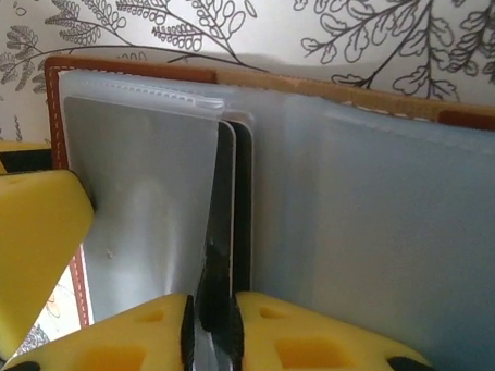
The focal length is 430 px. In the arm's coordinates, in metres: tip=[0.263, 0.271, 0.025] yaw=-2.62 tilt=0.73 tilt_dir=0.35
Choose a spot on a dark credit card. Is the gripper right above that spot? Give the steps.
Dark credit card: pixel (224, 215)
Going straight down, the gripper lands at: (210, 311)
Offset right in the picture ≈ 0.006 m
Offset up in the picture ≈ 0.026 m
Picture right, in the arm's axes = (cos(yaw), sin(yaw)) = (cos(-2.62), sin(-2.62)) = (-0.867, -0.498)
Picture up, in the arm's axes = (-sin(yaw), cos(yaw)) = (0.498, -0.867)
Move = offset right × picture right + offset up × picture up = 0.006 × (-0.867, -0.498) + 0.026 × (0.498, -0.867) = (0.008, -0.026) m
Goal = tip + move = (0.263, 0.271) + (0.008, -0.026) = (0.271, 0.245) m
Length of the move = √(0.008² + (-0.026)²) = 0.027 m
Lined up (within 0.02 m)? 0.027 ≥ 0.02, so no
